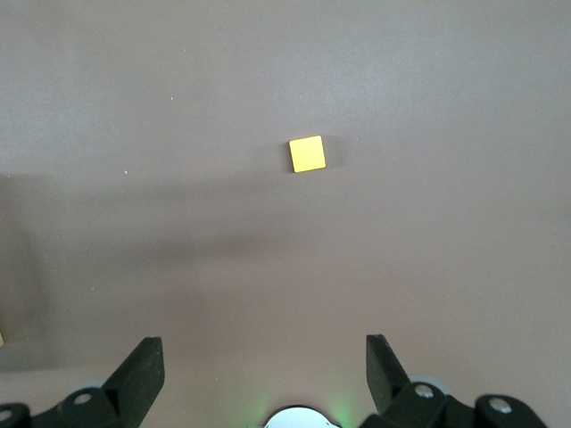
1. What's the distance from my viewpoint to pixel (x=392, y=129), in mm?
Maybe 570 mm.
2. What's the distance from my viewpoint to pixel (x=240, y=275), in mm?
Maybe 640 mm.
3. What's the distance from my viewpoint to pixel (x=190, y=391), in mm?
Maybe 707 mm.
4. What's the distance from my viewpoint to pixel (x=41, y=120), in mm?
Maybe 574 mm.
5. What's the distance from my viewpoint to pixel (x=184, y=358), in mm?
Maybe 687 mm.
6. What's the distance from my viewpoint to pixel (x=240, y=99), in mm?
Maybe 562 mm.
